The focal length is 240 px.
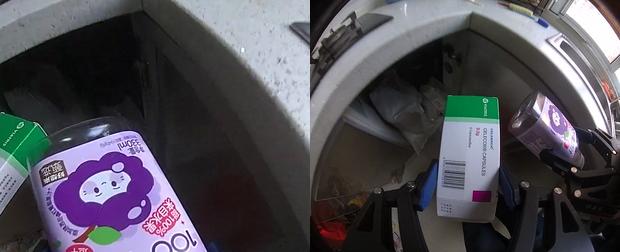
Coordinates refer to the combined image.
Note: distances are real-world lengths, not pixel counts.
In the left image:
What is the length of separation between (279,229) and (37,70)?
57.4 centimetres

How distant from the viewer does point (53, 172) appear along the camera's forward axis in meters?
0.10

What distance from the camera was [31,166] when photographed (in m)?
0.10

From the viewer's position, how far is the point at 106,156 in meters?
0.10

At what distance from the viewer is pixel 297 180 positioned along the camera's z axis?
124 millimetres

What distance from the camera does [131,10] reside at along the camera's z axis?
27.4cm

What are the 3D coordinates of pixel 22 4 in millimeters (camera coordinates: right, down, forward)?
(-160, -168, 241)

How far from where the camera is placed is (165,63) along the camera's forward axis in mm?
333

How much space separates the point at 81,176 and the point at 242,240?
270 mm

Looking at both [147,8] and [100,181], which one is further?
[147,8]

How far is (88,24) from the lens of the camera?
0.27m

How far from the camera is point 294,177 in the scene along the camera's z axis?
0.13 metres

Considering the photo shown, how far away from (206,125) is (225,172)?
0.197 ft

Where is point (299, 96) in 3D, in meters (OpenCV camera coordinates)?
(0.092, -0.024, 0.131)

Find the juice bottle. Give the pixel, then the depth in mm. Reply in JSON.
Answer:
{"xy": [119, 225], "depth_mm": 83}

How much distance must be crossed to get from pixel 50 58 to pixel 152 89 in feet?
0.92

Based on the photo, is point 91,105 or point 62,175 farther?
point 91,105

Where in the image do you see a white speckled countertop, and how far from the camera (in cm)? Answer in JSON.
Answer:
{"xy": [268, 42], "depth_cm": 16.4}

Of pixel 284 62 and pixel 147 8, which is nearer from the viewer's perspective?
pixel 284 62
